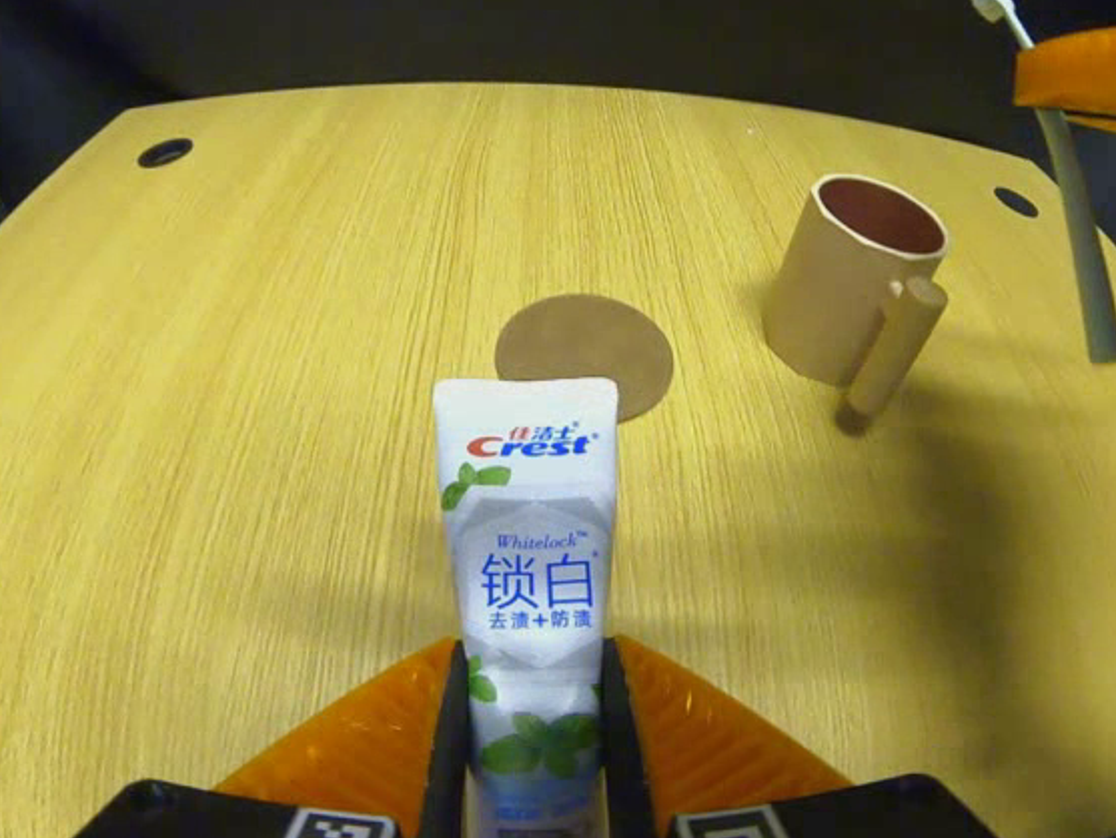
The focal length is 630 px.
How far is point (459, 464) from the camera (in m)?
0.14
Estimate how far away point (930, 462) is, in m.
0.27
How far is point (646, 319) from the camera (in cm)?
32.0
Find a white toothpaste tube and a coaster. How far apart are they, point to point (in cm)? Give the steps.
White toothpaste tube: at (527, 600), depth ≈ 12.0 cm
Coaster: at (584, 353), depth ≈ 30.2 cm
Offset in the image plane ≈ 7.0 cm
Depth offset = 30.2 − 12.0 = 18.2 cm
Distance = √(offset in the image plane² + depth offset²) = √(7.0² + 18.2²) = 19.5 cm
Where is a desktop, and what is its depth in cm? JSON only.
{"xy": [167, 460], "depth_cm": 24.6}
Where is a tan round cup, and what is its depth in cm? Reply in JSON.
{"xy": [848, 279], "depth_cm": 25.6}
